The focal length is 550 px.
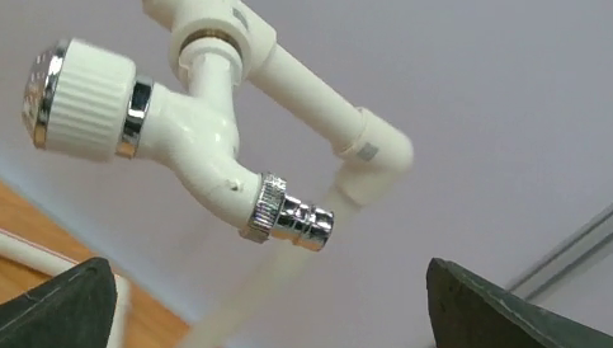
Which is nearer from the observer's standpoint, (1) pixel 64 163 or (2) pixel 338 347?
(1) pixel 64 163

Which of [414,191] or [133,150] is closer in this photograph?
[133,150]

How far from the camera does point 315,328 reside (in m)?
0.723

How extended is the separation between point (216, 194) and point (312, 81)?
146mm

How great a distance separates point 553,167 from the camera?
62.6 cm

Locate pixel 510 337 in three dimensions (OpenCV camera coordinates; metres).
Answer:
(0.038, 0.031, 0.103)

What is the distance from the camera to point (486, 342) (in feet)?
0.376

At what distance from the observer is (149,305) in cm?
66.6

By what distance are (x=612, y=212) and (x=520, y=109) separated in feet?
0.527

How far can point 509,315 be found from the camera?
104 mm

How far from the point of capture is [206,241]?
686mm

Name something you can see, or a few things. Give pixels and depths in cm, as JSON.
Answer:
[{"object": "white faucet", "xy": [169, 137], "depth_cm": 18.5}]

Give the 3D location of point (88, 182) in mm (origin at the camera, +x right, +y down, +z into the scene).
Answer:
(-273, 10, 665)

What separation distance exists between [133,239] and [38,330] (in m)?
0.616

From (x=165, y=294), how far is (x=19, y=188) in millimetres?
226

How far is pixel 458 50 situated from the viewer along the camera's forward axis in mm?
590

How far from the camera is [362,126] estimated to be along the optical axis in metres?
0.326
